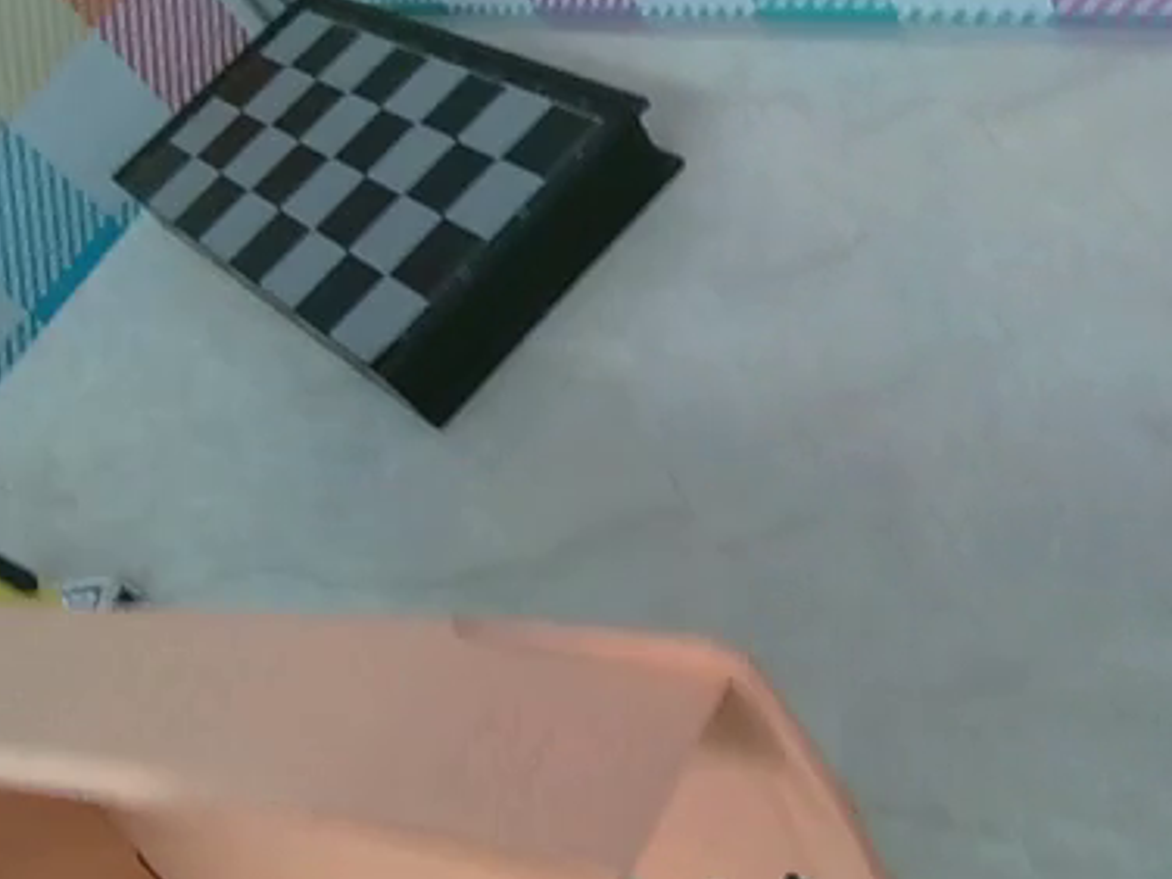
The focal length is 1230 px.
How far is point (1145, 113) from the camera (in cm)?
50.2
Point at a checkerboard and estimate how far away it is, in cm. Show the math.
Pixel: (413, 185)
Opposite edges: (274, 304), (507, 53)
Apparent size = √((507 − 274)² + (304 − 53)²) = 342 px
Real size ≈ 18.1 cm
Distance from the camera = focal length × real size / apparent size = 1230 × 18.1 / 342 = 65.1 cm
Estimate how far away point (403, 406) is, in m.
0.590
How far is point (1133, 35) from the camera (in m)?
0.535
